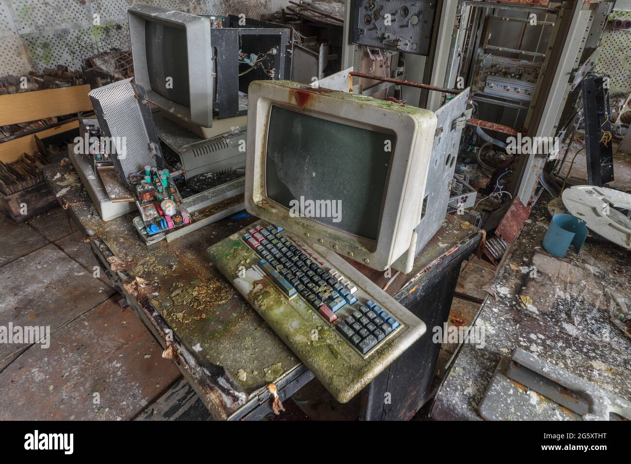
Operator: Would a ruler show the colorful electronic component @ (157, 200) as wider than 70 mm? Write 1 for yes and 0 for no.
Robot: 1
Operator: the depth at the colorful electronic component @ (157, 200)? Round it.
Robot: Looks like 116 cm.
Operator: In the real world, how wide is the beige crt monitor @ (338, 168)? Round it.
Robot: Somewhere near 41 cm.
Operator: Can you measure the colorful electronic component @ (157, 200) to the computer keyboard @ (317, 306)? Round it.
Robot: approx 53 cm
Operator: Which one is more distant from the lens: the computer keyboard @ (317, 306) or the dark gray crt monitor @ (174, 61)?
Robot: The dark gray crt monitor is the farther one.
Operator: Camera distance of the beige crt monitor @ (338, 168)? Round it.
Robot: Maybe 92 cm.
